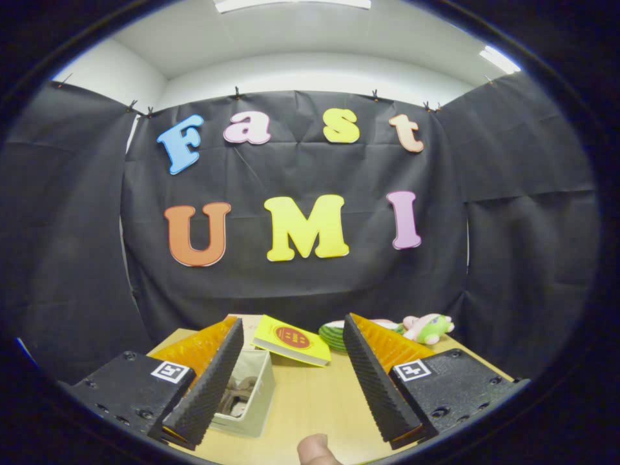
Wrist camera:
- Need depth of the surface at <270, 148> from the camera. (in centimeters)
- about 90.5 cm
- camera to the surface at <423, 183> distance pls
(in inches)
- about 35.6 in
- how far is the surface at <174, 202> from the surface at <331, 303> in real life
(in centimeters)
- about 92.8 cm
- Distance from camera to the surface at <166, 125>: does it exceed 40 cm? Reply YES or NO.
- YES
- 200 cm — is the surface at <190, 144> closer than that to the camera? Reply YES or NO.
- YES
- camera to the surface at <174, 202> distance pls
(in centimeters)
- about 85.7 cm
